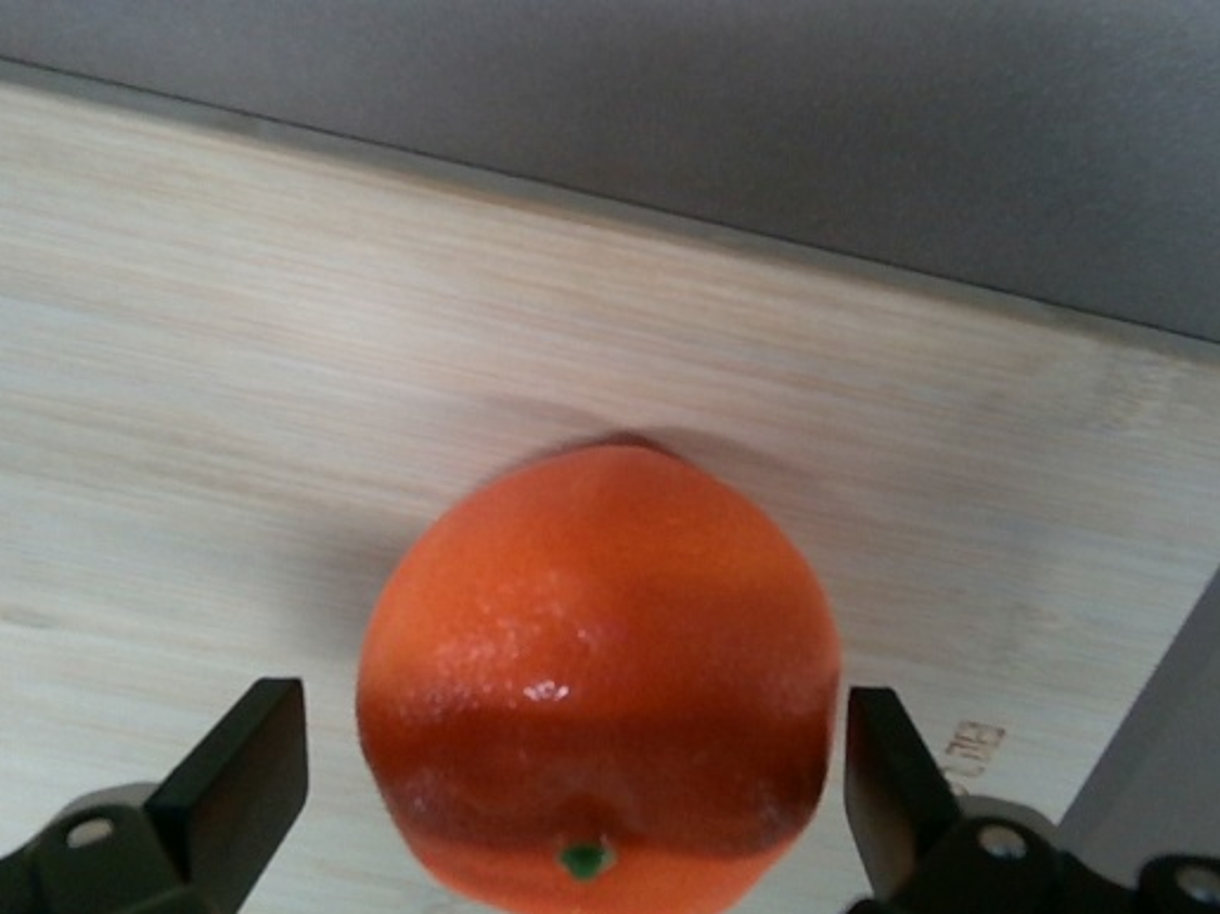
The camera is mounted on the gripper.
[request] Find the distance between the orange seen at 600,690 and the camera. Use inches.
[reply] 4.8 in
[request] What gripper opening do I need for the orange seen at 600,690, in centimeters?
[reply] 7.2 cm
